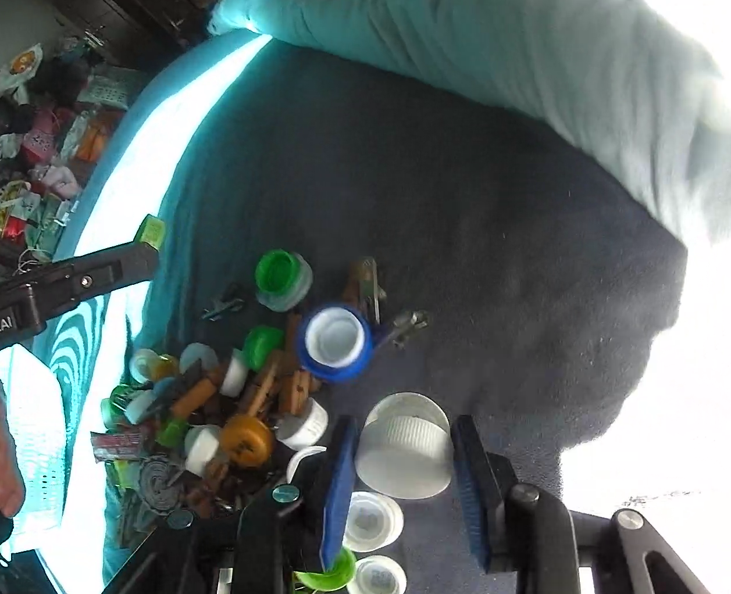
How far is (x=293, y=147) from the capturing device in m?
0.30

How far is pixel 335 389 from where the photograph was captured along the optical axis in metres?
0.19

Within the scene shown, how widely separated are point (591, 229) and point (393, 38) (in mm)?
219

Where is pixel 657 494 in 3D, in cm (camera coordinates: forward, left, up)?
(10.0, -12.8, -8.5)

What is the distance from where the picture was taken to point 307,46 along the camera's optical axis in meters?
0.39

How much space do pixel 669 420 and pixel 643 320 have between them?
51mm

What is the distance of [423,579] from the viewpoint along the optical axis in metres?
0.13

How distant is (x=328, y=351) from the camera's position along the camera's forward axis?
18.3cm

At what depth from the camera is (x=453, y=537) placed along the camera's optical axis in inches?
5.28

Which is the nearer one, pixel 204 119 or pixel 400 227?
pixel 400 227

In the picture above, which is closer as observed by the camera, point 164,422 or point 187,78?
point 164,422

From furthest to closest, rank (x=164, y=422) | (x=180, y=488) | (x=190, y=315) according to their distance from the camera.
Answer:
(x=190, y=315) → (x=164, y=422) → (x=180, y=488)

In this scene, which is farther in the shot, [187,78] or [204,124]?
[187,78]

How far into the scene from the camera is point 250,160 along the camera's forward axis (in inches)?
12.84

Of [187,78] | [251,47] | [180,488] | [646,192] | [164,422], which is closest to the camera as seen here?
[646,192]

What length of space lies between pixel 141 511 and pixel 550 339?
0.956 ft

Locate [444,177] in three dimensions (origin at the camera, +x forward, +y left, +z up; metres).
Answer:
(0.218, -0.049, 0.078)

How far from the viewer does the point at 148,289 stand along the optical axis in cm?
32.5

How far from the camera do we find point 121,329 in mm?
328

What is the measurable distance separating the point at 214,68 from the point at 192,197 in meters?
0.42

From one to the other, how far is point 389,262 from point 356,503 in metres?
0.13

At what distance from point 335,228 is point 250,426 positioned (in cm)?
13.7

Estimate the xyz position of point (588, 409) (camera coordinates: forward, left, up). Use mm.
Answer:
(132, -100, -49)
